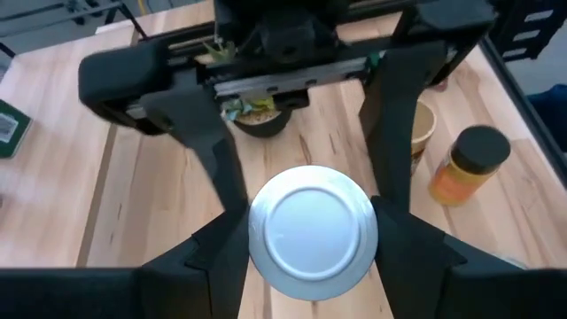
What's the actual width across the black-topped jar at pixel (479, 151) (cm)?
4.4 cm.
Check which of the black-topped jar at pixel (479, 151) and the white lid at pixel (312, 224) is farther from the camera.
The black-topped jar.
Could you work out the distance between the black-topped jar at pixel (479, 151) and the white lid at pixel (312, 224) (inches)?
9.5 in.
